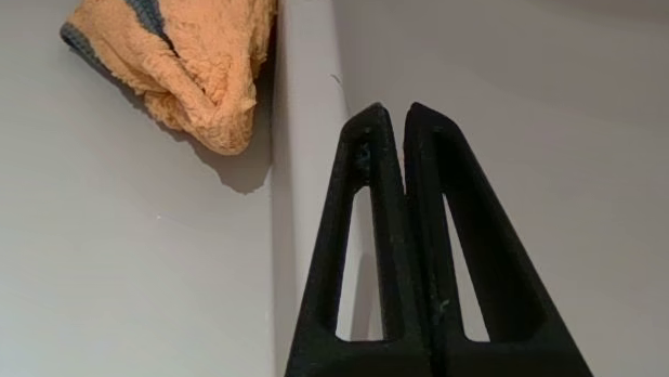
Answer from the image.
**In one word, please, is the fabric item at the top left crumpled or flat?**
Crumpled

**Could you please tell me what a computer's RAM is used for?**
Temporarily holding data in use

**Checking: how far is the orange-yellow towel at (182, 4) from my camera right now? Tell me briefly.**
Roughly 22 centimetres from the viewpoint.

**How far is the spot at pixel (584, 309) away from the spot at pixel (37, 334)? Tell me briefly.**
Straight line: 18 centimetres.

**Please estimate how far the orange-yellow towel at (182, 4) lies from the spot at pixel (65, 283). Tell me briefly.**
9 centimetres or so.

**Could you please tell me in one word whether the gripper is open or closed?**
Closed

**Quick one: the spot at pixel (139, 363) nearer the lens than the spot at pixel (97, 174)?**
Yes.

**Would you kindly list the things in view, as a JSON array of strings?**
["orange cloth with a dark grey edge", "black gripper fingers", "pale surface with a raised ridge"]

